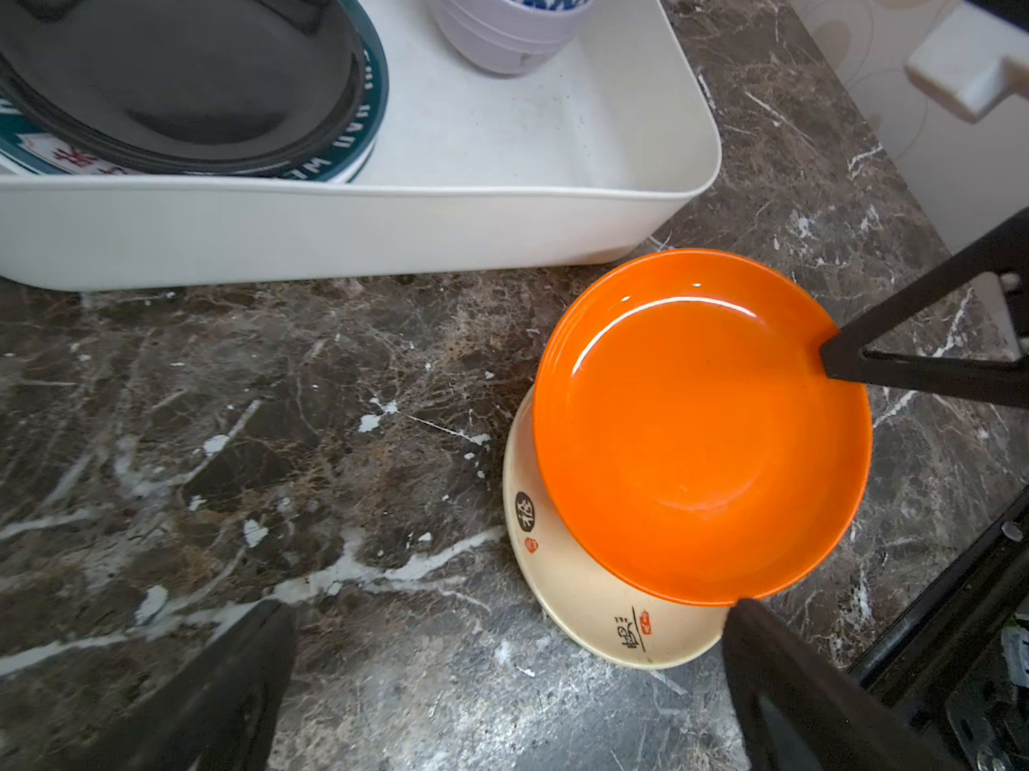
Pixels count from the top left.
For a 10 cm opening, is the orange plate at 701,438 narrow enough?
no
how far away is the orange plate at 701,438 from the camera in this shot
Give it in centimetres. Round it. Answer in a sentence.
Looking through the camera, the orange plate at 701,438 is about 21 cm away.
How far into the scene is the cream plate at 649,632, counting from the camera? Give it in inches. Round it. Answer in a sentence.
The camera is separated from the cream plate at 649,632 by 9 in.
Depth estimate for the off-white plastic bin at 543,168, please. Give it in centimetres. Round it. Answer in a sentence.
Seen from the camera, the off-white plastic bin at 543,168 lies at a depth of 30 cm.
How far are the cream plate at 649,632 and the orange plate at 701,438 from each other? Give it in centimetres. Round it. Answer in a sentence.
In the real scene, the cream plate at 649,632 and the orange plate at 701,438 are separated by 9 cm, point to point.
